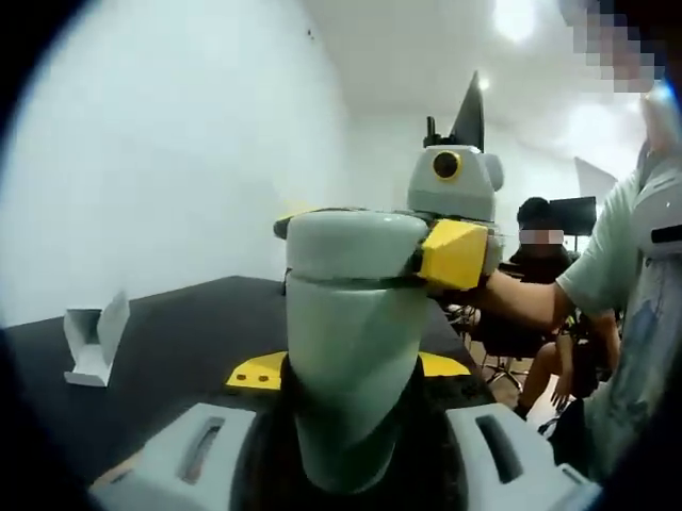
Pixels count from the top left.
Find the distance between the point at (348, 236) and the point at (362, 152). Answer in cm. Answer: Approx. 242.3 cm.
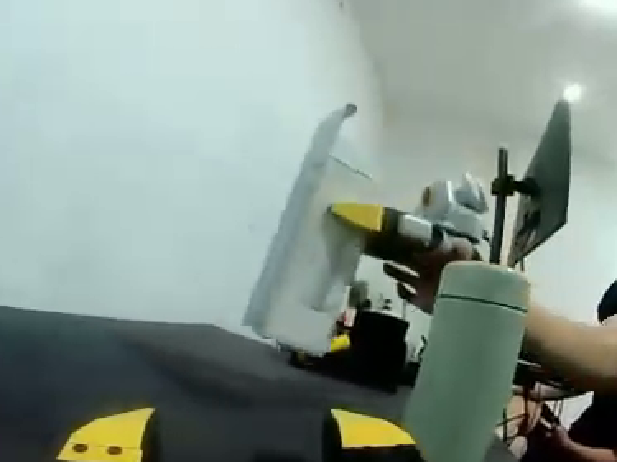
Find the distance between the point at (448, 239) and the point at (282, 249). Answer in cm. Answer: Approx. 16.3 cm.
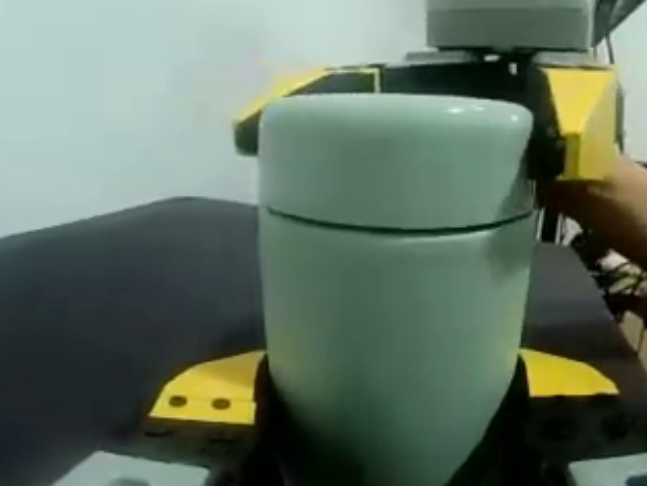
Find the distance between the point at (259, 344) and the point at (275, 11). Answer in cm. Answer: Approx. 91.3 cm.
